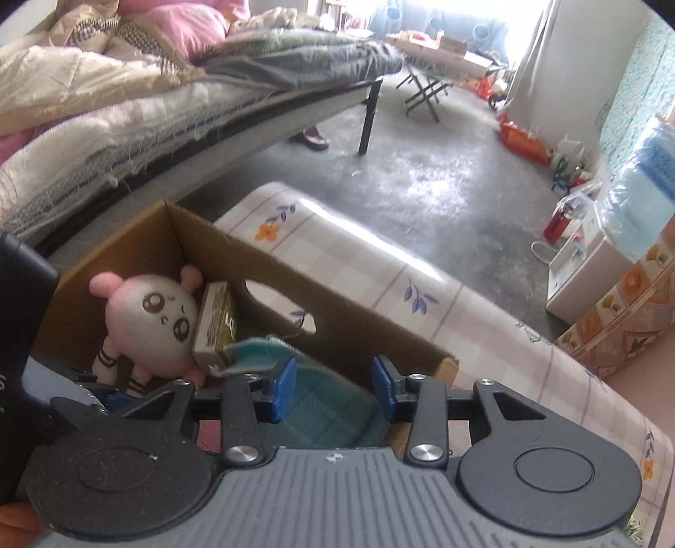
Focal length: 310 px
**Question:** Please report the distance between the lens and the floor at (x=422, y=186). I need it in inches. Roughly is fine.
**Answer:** About 49 inches from the camera.

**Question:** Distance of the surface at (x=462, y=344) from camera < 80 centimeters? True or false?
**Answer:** True.

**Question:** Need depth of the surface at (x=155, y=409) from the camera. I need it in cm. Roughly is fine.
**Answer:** Maybe 7 centimeters.

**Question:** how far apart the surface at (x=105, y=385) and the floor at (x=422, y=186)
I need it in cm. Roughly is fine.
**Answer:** About 130 centimeters.

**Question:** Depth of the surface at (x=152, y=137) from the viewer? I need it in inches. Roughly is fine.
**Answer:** 17 inches from the camera.

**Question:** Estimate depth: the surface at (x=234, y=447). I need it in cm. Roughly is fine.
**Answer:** Its depth is about 6 centimeters.

